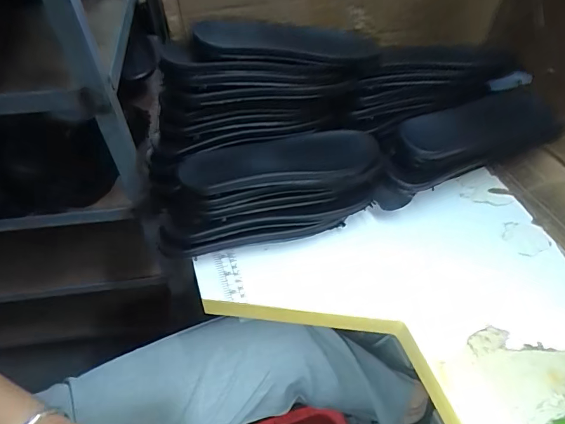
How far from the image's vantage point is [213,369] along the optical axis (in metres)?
0.498

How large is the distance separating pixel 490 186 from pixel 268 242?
13.03 inches

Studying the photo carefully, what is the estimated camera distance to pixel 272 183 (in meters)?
0.462

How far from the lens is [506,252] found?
50.5cm

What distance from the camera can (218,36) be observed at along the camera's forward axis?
1.567 ft

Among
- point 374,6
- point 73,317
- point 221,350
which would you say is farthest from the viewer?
point 73,317

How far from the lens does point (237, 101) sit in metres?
0.515

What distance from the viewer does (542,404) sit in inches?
15.26

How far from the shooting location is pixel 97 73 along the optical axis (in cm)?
51.5

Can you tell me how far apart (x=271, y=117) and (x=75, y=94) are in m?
0.265

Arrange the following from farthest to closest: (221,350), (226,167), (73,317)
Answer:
(73,317), (221,350), (226,167)

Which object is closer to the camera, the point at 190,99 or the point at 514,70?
the point at 190,99

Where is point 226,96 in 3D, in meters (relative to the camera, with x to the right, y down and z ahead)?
(-0.070, -0.145, 0.499)

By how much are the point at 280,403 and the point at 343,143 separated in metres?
0.381

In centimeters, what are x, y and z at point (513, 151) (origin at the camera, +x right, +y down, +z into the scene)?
(33.2, -8.7, 57.4)

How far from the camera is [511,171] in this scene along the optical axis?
57.1cm

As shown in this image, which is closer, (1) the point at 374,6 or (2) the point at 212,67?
(2) the point at 212,67

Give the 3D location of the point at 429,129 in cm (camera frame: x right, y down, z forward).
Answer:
(19.3, -10.9, 52.6)

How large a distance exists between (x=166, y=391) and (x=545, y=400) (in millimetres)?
406

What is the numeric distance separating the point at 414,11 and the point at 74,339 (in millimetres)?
1114

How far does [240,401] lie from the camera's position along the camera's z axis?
50.1 centimetres

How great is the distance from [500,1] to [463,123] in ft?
0.743

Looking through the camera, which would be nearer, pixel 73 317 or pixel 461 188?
pixel 461 188
